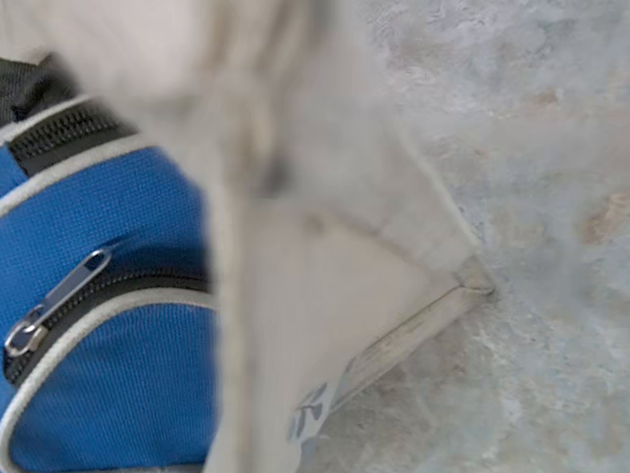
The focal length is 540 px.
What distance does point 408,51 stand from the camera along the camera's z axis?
12.90 inches

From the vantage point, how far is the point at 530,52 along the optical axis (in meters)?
0.305

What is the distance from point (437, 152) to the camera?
304 millimetres

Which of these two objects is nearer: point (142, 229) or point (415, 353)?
point (142, 229)

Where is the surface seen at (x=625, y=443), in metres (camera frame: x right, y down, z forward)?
(0.120, 0.079, 0.246)

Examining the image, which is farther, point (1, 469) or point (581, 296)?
point (581, 296)

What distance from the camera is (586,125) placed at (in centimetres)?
28.6

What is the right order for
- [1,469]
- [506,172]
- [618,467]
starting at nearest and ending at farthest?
1. [1,469]
2. [618,467]
3. [506,172]

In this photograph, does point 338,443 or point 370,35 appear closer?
point 338,443

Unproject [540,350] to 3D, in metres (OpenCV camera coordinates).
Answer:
(0.095, 0.048, 0.265)

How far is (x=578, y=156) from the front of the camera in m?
0.283

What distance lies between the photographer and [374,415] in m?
0.276

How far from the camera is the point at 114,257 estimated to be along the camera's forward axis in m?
0.156

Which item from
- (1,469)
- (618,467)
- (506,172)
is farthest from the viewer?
(506,172)

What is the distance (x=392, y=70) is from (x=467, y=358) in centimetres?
15.4

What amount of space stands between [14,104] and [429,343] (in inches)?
8.29

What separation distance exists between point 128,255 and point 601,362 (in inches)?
8.07

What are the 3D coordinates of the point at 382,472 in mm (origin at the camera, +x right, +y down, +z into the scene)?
(30, 106, 268)

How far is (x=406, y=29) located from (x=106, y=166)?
232 mm

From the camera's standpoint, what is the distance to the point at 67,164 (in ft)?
0.473

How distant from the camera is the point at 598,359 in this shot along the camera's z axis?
0.845ft

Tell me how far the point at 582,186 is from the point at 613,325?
59mm

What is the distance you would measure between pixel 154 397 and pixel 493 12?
10.16 inches
